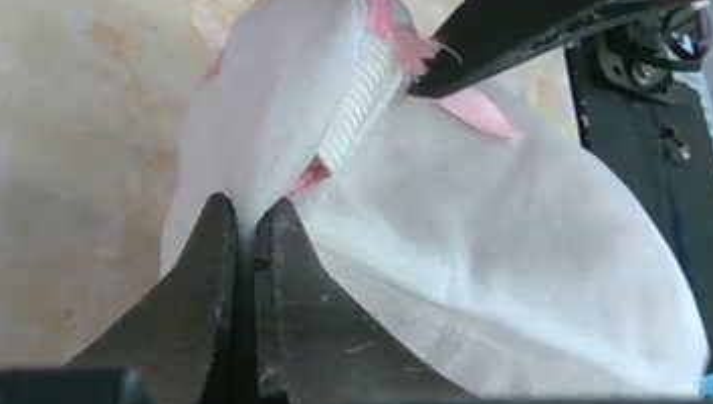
**camera distance: pixel (425, 273) less than pixel (546, 63)?
[A] Yes
[B] No**
[A]

**Let me know whether pixel (675, 15) is farther from the camera than 50 inches.
[A] Yes
[B] No**
[B]

**Is it the case that pixel (106, 267) is closer to the camera than pixel (332, 142)?
[A] Yes
[B] No**
[B]

**At what distance from the camera does pixel (493, 174) appear?
[A] 8.4 inches
[B] 3.3 inches
[C] 5.2 inches
[D] 13.4 inches**
[A]

